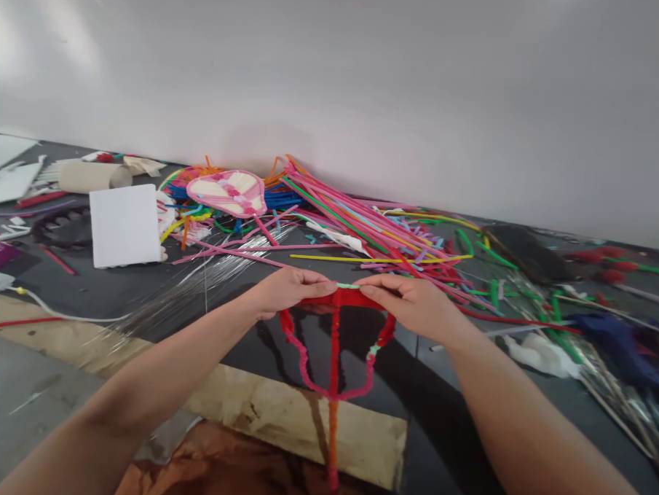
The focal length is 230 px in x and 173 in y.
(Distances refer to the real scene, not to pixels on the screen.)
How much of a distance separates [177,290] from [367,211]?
1.275ft

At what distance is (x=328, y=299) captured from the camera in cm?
30.0

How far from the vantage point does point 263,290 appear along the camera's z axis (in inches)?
10.44

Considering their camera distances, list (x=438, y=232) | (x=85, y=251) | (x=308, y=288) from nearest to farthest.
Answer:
(x=308, y=288) → (x=85, y=251) → (x=438, y=232)

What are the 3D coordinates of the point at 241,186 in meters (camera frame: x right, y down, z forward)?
(-0.180, -0.168, 0.449)

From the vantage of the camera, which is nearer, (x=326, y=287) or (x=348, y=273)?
(x=326, y=287)

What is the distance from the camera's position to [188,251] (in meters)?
0.373

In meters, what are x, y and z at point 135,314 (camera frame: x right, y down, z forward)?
(-0.279, 0.131, 0.276)

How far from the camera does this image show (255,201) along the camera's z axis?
0.437 metres

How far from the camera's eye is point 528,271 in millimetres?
497

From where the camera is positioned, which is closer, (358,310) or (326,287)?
(326,287)

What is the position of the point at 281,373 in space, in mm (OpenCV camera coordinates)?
(-60, 211, 283)

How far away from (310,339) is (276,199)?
346 mm

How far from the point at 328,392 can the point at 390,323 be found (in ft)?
0.410

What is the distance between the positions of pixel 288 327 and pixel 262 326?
0.059 m

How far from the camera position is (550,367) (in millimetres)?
359

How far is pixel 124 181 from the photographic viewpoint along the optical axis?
42.3 cm

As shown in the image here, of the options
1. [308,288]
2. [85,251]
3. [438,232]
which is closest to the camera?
[308,288]

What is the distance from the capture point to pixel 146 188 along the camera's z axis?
323 millimetres

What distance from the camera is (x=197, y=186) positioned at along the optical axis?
0.406m

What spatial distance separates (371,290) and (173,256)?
33.7cm

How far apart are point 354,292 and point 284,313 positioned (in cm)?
9.6
